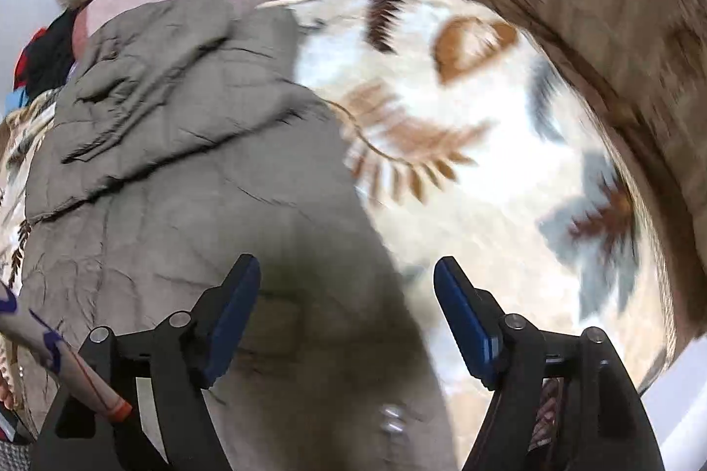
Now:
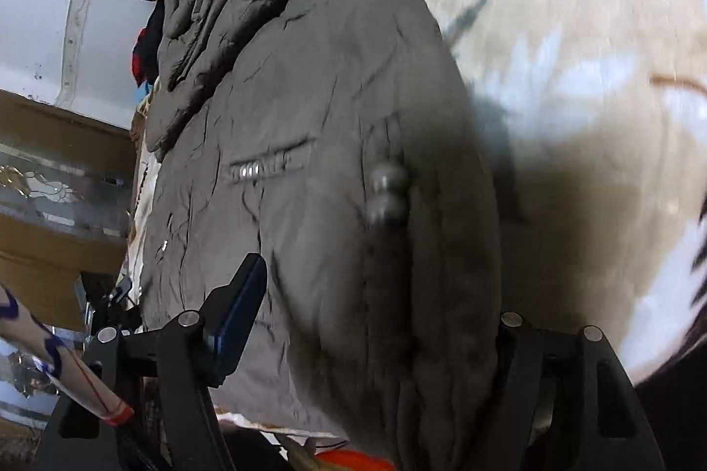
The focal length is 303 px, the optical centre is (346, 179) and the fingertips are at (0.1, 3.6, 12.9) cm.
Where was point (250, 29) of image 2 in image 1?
[178, 156]
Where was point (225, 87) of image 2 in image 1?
[134, 203]
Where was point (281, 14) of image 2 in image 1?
[216, 157]
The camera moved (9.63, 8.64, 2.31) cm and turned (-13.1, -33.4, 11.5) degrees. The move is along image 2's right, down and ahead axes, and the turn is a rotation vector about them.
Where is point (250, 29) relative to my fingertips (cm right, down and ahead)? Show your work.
Same point in image 1: (178, 156)
Lens distortion: significant, but it mostly cancels in the depth
Without the rotation = (178, 156) rotated by (13.1, 33.4, -11.5) degrees = (359, 104)
Shift in x = 359 - 250 = 109 px
Pixels from centre = 359 - 346 = 13 px
Depth = (focal length * move right - pixels from centre * move ahead) / shift = (303 * 9.63 - 13 * 2.31) / 109 = (2917.89 - 30.03) / 109 = 2887.86 / 109 = 26.5 cm
Right of the camera ~ -9.7 cm
Down from the camera ~ -15.0 cm
From the fingertips = (right, down, depth) - fingertips = (-9.7, -15.0, 26.5) - (0.1, 3.6, 12.9) = (-9.8, -18.6, 13.6) cm
Is that point where the fingertips would close? no
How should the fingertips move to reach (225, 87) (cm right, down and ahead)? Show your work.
Same point in image 1: (134, 203)
Lens distortion: too large to triangulate
Estimated depth ~ 29.7 cm
Right of the camera ~ -13.1 cm
Down from the camera ~ -10.0 cm
From the fingertips = (right, down, depth) - fingertips = (-13.1, -10.0, 29.7) - (0.1, 3.6, 12.9) = (-13.2, -13.6, 16.8) cm
Is that point where the fingertips would close? no
